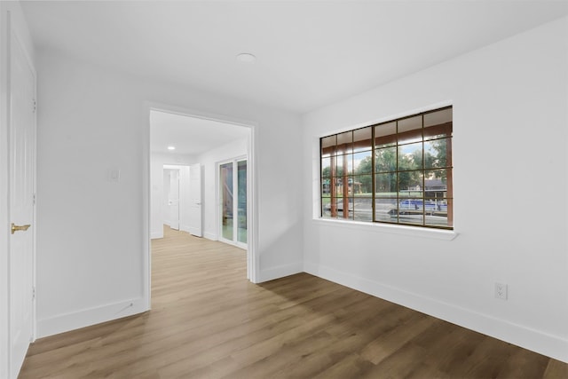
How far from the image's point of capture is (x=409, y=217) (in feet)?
10.5

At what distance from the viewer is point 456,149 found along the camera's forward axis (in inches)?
103

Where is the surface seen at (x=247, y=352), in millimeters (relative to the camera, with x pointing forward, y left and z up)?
(2135, 284, -1261)

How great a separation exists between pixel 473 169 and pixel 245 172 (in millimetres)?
4586

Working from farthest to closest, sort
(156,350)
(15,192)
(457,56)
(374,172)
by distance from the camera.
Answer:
(374,172)
(457,56)
(156,350)
(15,192)

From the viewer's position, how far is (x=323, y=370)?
1.91 meters

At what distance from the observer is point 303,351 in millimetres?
2145

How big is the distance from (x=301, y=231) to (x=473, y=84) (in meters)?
2.80

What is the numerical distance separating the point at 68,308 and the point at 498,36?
4361 millimetres

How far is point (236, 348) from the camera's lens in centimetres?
220

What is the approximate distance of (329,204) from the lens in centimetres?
422

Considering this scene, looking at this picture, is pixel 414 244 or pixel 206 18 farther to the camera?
pixel 414 244

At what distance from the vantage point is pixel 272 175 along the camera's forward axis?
13.0ft

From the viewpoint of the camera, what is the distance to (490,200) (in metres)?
2.40

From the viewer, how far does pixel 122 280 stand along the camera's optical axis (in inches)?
109

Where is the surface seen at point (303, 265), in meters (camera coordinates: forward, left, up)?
(4.29, -0.30, -1.18)

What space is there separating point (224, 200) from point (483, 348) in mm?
5839

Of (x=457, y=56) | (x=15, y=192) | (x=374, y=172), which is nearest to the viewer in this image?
(x=15, y=192)

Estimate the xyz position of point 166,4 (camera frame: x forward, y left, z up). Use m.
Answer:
(1.85, 0.79, 1.24)

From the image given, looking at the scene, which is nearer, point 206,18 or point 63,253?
point 206,18

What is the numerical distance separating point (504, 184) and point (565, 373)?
136 centimetres

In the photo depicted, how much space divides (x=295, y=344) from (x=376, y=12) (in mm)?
2578

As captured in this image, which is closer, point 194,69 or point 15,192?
point 15,192
